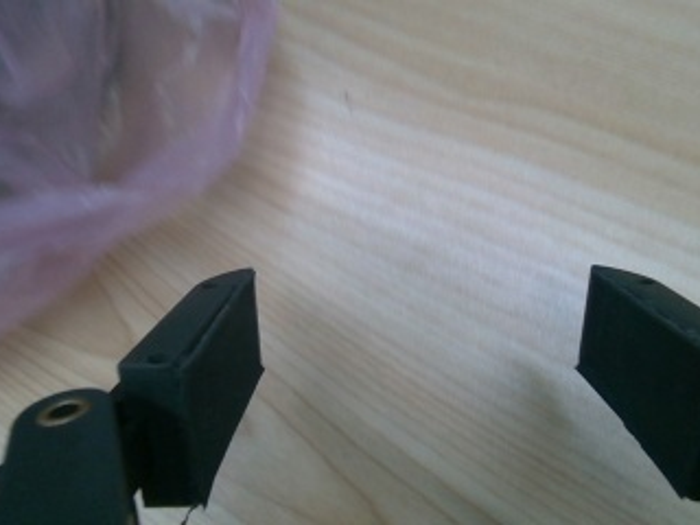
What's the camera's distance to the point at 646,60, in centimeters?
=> 15.5 cm, roughly.
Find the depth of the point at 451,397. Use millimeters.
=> Estimated at 116 mm.
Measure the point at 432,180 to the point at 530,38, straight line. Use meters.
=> Close to 0.071 m.
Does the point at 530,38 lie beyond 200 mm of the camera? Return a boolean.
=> False
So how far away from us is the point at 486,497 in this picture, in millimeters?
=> 105 mm.
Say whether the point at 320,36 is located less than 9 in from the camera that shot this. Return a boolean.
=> True
